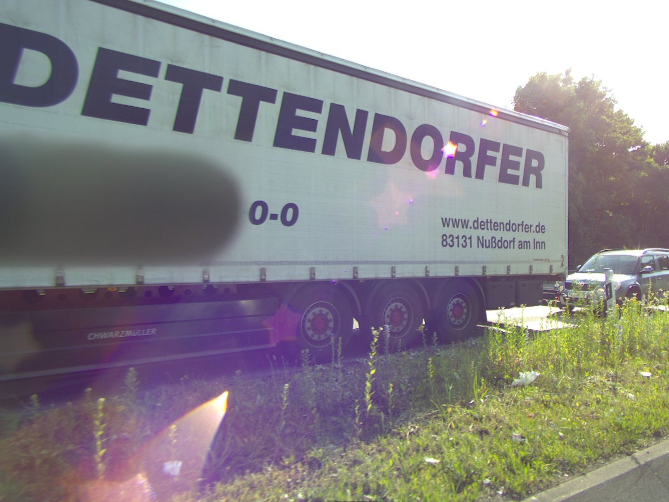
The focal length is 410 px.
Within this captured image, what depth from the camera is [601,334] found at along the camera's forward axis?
5469mm

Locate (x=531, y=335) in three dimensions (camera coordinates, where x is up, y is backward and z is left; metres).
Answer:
(-1.04, -5.16, -2.54)

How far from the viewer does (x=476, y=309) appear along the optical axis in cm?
707

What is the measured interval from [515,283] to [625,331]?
81.6 inches

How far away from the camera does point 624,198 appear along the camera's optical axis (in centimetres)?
3758

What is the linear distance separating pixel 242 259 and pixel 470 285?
4.03 metres

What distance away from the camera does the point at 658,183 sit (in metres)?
36.2

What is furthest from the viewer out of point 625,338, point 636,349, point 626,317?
point 626,317

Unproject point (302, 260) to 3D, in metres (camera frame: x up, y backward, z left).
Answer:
(-0.12, -5.31, 0.40)

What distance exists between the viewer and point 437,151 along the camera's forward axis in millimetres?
6510

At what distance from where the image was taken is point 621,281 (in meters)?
9.29

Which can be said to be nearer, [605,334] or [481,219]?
[605,334]

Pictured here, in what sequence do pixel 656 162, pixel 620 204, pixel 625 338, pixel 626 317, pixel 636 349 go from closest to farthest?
1. pixel 636 349
2. pixel 625 338
3. pixel 626 317
4. pixel 656 162
5. pixel 620 204

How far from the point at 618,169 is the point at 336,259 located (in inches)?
1408

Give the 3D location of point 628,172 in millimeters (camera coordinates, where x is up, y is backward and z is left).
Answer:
(6150, -32088, -23857)

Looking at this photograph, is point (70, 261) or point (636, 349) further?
point (636, 349)

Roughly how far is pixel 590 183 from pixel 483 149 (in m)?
33.2

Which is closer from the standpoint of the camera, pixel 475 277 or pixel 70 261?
pixel 70 261

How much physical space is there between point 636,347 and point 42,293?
804 centimetres

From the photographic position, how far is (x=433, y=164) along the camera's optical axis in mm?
6453

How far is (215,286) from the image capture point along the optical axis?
665cm

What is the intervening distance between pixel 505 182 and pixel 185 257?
5565mm

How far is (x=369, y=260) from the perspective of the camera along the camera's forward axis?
5.90 metres
